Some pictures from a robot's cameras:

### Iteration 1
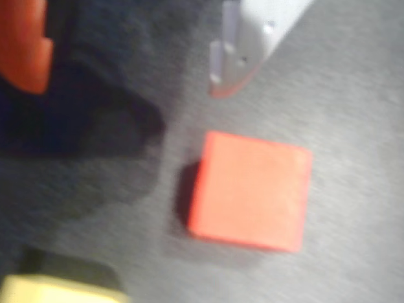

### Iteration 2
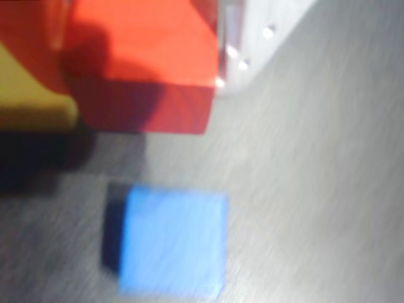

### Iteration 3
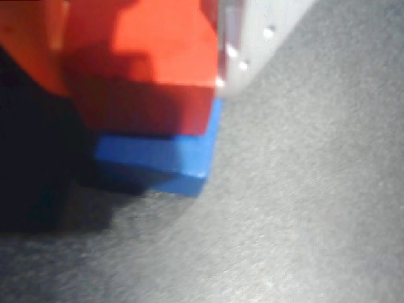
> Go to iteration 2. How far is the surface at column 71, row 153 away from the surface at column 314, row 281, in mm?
96
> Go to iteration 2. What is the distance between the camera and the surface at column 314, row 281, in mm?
141
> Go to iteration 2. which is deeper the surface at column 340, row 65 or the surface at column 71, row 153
surface at column 340, row 65
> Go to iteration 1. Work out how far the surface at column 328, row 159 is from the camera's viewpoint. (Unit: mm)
134
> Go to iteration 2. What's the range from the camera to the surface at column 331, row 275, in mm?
142
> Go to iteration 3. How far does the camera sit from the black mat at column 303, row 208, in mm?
114
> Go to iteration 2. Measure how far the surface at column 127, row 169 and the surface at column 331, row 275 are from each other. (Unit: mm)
81
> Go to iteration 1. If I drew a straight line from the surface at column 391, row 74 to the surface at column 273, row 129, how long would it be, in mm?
48
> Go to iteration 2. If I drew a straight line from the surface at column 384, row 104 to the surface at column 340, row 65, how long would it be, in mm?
24
